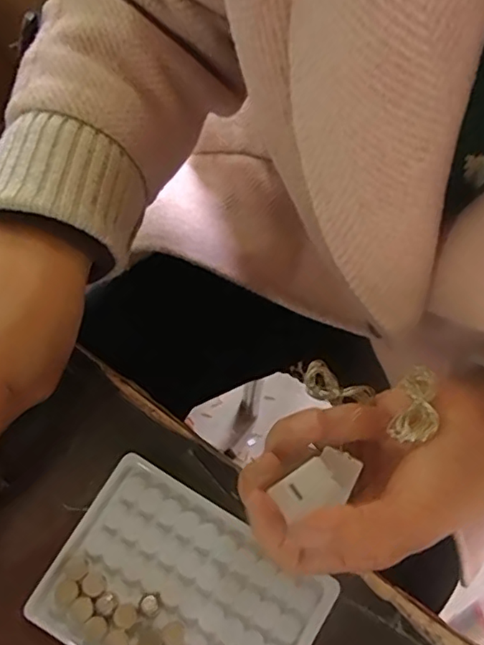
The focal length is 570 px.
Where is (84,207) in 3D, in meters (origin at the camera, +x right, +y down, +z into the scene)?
(-0.073, -0.053, 0.276)

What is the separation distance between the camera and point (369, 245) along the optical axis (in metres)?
0.236

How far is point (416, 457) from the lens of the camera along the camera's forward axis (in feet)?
0.756

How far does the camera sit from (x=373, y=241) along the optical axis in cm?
23.5

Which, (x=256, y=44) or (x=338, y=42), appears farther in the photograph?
(x=256, y=44)

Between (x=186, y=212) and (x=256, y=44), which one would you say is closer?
(x=256, y=44)

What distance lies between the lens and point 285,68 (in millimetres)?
242

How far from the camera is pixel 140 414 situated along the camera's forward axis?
12.27 inches

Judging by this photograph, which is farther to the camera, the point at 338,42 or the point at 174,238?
the point at 174,238

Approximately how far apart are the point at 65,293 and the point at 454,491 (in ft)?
0.639

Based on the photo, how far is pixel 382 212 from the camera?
226 millimetres

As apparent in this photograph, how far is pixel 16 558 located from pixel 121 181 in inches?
7.98

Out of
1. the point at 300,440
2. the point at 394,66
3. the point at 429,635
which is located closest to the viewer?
the point at 394,66

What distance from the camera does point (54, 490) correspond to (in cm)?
30.3

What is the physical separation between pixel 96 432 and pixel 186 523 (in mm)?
71

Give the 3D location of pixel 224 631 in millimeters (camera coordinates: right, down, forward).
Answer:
(-9, 154, 273)

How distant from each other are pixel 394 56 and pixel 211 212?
0.280 m

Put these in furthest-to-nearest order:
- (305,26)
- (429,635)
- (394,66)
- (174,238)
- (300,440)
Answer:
(174,238)
(429,635)
(300,440)
(305,26)
(394,66)

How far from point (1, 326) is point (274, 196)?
10.13 inches

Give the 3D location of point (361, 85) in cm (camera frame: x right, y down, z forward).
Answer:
(4.2, -8.2, 20.3)

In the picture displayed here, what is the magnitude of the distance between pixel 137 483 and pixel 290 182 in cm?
17.3

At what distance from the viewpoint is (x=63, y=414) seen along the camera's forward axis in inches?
12.56

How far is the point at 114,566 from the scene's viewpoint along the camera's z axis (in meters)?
0.286
